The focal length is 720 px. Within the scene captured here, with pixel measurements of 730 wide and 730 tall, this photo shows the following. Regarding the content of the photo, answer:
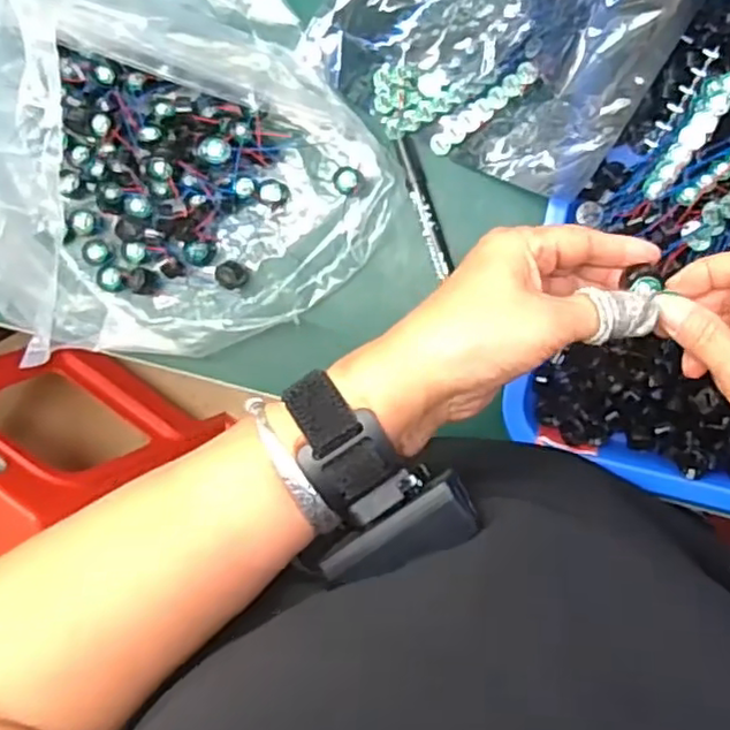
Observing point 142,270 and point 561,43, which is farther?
point 142,270

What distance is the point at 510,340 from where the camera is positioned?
0.991 feet

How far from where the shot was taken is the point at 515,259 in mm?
314

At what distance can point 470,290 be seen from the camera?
1.022 ft

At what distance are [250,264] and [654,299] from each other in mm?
328

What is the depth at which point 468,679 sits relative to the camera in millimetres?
225

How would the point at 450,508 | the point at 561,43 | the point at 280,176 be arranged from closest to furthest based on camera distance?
the point at 450,508 → the point at 561,43 → the point at 280,176

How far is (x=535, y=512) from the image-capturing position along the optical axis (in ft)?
1.12

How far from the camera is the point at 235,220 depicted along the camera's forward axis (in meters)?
0.56

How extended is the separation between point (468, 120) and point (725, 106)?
0.598 feet

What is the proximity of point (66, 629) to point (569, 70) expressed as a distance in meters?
0.44

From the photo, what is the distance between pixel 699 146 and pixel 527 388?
0.20m

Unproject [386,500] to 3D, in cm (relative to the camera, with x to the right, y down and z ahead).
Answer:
(1.1, 5.7, 32.4)

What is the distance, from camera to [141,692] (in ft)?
0.94

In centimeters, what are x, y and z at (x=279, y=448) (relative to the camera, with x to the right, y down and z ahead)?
(-3.2, 3.2, 30.0)

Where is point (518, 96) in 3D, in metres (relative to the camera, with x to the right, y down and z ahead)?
(0.113, -0.198, 0.505)

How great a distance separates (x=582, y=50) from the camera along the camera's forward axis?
0.48m

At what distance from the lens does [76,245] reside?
0.59 m

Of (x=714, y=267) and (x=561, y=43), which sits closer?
(x=714, y=267)

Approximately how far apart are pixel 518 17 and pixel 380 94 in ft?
0.38

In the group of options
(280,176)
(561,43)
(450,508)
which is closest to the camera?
(450,508)

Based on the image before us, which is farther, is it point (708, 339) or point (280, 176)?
point (280, 176)

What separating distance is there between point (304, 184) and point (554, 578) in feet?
1.23
